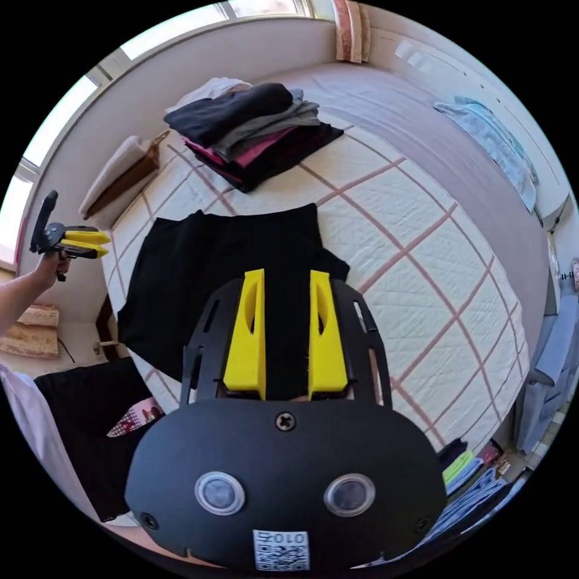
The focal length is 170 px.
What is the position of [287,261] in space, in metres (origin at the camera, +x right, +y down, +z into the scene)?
(-0.004, -0.055, 0.269)

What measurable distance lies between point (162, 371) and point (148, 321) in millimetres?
115

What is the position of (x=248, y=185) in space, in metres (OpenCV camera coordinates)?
(-0.085, -0.223, 0.293)

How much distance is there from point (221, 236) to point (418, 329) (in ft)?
1.302

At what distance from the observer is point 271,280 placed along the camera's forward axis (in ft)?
0.884

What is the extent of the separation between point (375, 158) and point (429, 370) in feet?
1.509

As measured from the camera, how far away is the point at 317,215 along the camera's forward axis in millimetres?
284

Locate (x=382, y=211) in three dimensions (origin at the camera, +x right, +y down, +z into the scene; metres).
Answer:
(0.176, -0.161, 0.269)

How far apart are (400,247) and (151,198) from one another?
66.2 centimetres

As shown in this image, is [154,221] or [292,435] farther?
[154,221]

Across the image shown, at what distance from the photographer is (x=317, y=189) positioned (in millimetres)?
290

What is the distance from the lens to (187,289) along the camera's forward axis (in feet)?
0.936

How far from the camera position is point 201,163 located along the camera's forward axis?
337mm

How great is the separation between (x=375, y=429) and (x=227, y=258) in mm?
302

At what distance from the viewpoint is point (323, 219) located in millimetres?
282

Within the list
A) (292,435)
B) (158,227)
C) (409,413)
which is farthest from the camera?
(158,227)

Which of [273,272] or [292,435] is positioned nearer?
[292,435]

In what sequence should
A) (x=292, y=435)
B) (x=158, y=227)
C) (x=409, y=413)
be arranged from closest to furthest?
(x=292, y=435) < (x=409, y=413) < (x=158, y=227)

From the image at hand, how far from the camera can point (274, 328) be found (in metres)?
0.258

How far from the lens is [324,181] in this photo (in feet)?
0.952

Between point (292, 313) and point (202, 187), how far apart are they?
1.190ft

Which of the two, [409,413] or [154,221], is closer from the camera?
[409,413]

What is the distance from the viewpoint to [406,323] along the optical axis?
246 millimetres
